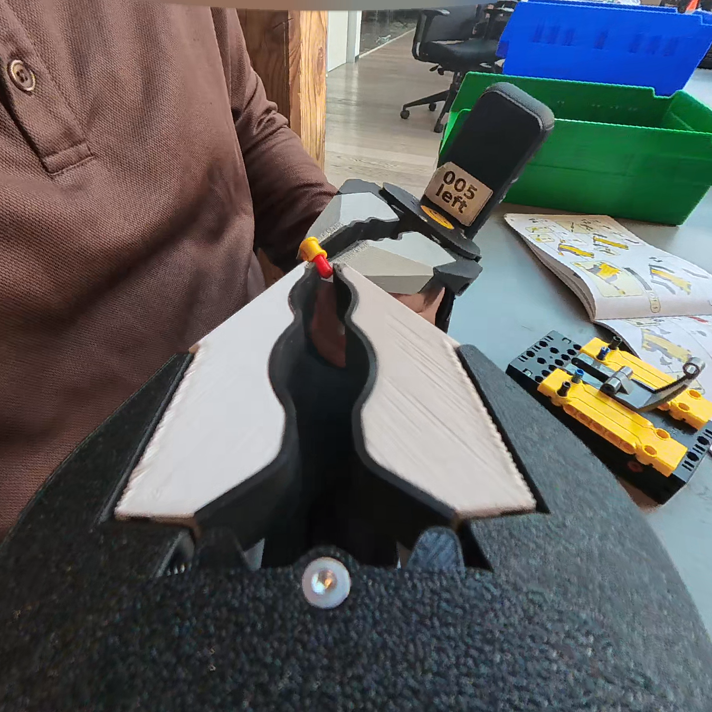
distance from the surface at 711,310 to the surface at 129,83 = 46.8 cm
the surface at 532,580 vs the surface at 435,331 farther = The surface at 435,331
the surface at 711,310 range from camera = 38.1 cm
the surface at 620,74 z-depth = 64.7 cm
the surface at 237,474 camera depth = 7.0 cm
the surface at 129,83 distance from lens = 20.0 cm
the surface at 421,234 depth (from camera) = 24.4 cm
